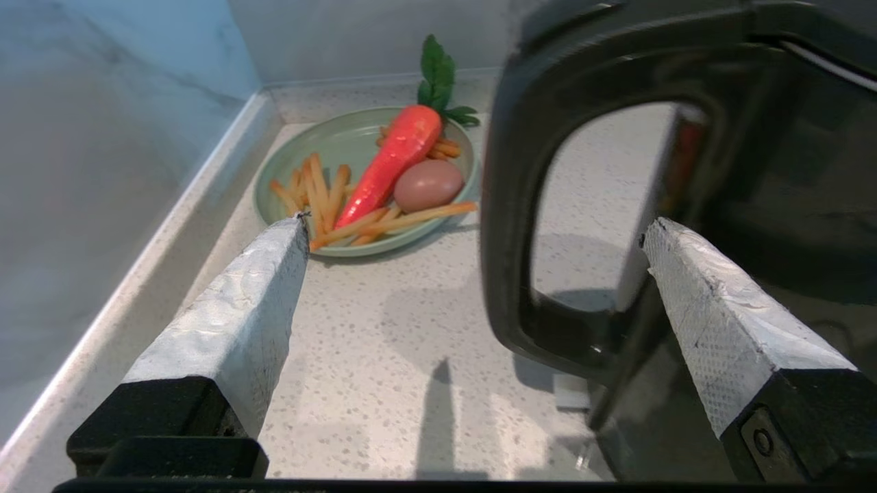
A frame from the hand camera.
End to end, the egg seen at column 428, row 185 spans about 5.8cm.
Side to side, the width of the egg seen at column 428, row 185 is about 4.0cm.
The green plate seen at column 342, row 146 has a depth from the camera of 45.0cm.
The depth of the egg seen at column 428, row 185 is 35.5cm.
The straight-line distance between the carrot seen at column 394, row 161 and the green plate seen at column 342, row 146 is 9.3cm.
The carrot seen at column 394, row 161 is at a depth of 38.4cm.
